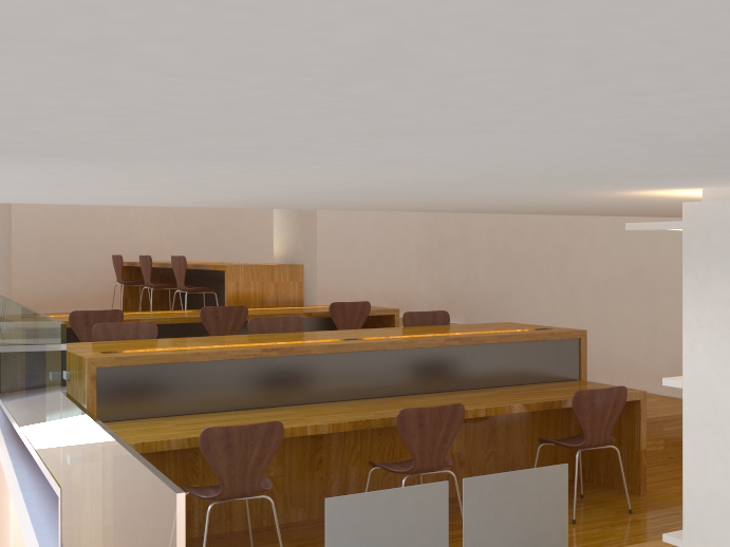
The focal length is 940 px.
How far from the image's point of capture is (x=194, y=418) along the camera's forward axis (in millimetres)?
4543

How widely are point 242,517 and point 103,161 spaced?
377cm

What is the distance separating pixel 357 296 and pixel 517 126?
33.6ft

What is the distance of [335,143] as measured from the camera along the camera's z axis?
1.09 meters

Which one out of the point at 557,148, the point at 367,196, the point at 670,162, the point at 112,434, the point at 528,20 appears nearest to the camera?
the point at 528,20

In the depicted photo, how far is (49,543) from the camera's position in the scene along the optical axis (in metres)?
4.64

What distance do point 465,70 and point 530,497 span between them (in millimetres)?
2827

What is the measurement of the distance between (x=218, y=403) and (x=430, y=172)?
3.43 m

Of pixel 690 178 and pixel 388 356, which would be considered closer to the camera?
pixel 690 178

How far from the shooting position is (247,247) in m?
12.2

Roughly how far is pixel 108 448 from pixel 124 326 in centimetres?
212

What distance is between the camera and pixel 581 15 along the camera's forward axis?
504 millimetres

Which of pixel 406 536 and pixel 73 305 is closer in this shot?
pixel 406 536

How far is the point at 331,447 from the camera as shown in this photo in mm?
5029

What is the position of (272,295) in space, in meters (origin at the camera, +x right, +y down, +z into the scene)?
(-0.83, 0.19, 8.37)

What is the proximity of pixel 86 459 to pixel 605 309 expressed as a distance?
202 inches

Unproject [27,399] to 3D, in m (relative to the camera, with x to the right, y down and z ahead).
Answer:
(-1.98, 0.74, 5.42)

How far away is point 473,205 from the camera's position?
2636mm

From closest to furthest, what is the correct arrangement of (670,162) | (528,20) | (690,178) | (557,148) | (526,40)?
1. (528,20)
2. (526,40)
3. (557,148)
4. (670,162)
5. (690,178)

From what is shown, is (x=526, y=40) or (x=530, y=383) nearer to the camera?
(x=526, y=40)

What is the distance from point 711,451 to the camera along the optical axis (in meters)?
1.92

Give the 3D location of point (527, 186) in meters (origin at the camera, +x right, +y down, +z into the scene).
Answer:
(0.32, -0.17, 1.86)

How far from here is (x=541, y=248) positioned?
845 cm
